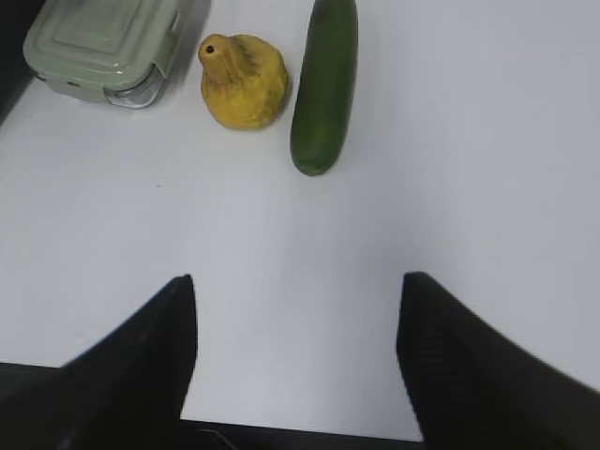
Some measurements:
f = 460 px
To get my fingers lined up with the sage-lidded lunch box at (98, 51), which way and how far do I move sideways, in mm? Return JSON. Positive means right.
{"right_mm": -140}
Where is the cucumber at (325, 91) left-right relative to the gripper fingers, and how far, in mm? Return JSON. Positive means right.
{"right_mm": 26}
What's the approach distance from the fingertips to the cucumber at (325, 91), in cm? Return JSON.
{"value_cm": 25.3}
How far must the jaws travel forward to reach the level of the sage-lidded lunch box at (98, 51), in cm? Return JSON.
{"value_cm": 26.1}
